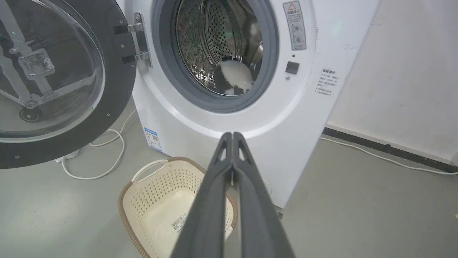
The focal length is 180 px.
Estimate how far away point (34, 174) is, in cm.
68.5
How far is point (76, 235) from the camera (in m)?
0.52
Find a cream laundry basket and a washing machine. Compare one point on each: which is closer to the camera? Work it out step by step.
Cream laundry basket: at (156, 197), depth ≈ 59.3 cm
Washing machine: at (228, 65), depth ≈ 65.6 cm
Depths: 59.3 < 65.6
Closer to the camera: cream laundry basket
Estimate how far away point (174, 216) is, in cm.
57.5
